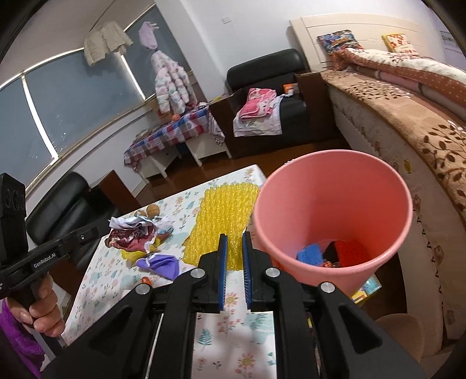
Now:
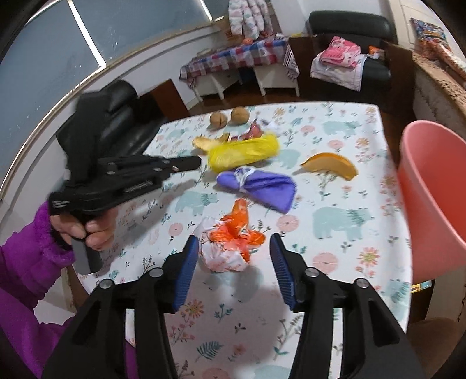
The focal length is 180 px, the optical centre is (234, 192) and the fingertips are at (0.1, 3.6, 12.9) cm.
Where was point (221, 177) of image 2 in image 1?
[138, 262]
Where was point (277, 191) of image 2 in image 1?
[167, 267]
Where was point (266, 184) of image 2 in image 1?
[160, 264]
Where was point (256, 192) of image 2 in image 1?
[157, 270]
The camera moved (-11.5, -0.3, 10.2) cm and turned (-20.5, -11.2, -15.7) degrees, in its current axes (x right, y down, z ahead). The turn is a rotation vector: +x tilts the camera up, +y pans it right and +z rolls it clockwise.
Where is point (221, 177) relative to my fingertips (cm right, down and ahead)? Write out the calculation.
Same point in image 1: (138, 262)
Lens distortion: too large to triangulate
Estimated depth ≈ 22.6 cm
Right of the camera = (x - centre x) × depth / focal length = (221 - 234) × 22.6 / 180 = -1.6 cm
Down from the camera = (y - centre y) × depth / focal length = (177 - 192) × 22.6 / 180 = -1.9 cm
From the fingertips = (right, down, depth) - fingertips = (-1.6, -1.9, 22.6) - (0.1, 3.6, 12.9) = (-1.7, -5.5, 9.7) cm
Between the fingers? no
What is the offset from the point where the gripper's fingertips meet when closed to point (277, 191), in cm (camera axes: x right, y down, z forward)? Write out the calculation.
Same point in image 1: (167, 267)
Lens distortion: too large to triangulate
Estimated depth ≈ 19.2 cm
Right of the camera = (x - centre x) × depth / focal length = (277 - 234) × 19.2 / 180 = 4.6 cm
Down from the camera = (y - centre y) × depth / focal length = (191 - 192) × 19.2 / 180 = -0.1 cm
From the fingertips = (right, down, depth) - fingertips = (4.6, -0.1, 19.2) - (0.1, 3.6, 12.9) = (4.5, -3.7, 6.3) cm
Between the fingers? no
